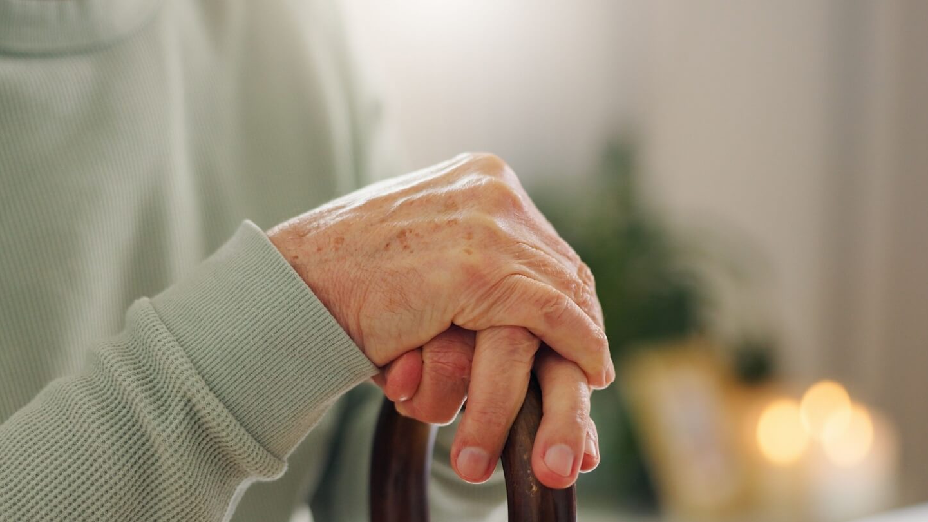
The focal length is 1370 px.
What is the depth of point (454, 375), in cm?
56.7
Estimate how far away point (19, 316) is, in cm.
68.1
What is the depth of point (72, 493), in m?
0.541
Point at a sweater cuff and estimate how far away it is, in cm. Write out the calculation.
Position in the image: (261, 341)
Opposite edges: (204, 262), (319, 417)
Size in pixels = √((319 - 204)² + (417 - 262)²) = 193 px
Actual size ≈ 7.8 cm
Depth = focal length × actual size / size in pixels = 1370 × 7.8 / 193 = 55.4 cm
